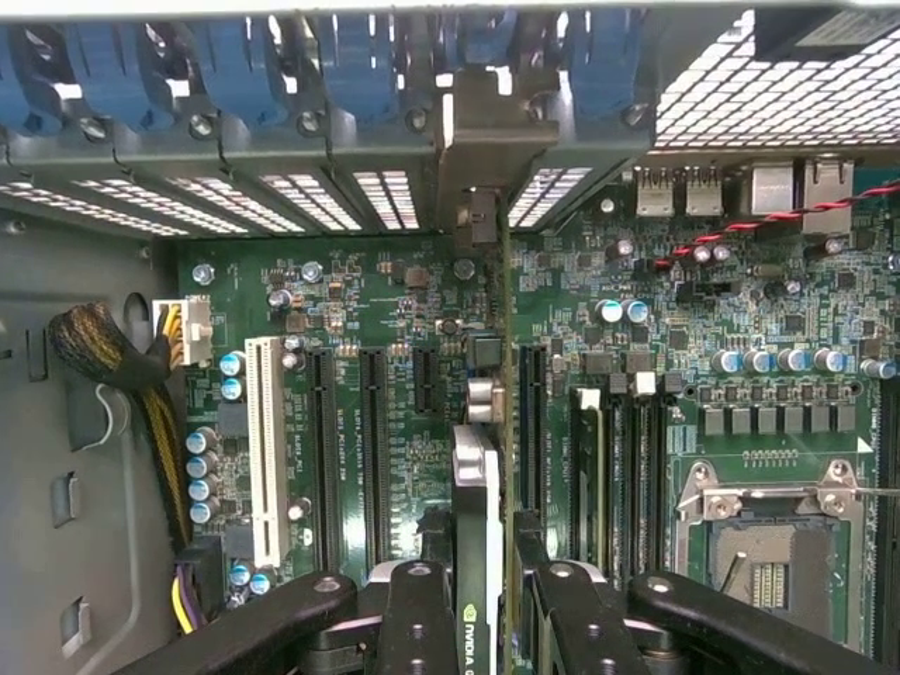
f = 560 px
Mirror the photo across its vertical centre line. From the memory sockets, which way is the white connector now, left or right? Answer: Right
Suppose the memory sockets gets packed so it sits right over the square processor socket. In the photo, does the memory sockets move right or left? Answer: Right
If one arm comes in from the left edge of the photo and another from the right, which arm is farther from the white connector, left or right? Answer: Right
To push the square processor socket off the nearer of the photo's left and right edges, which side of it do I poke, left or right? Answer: Left
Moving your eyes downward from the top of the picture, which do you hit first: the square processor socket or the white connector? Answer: The white connector
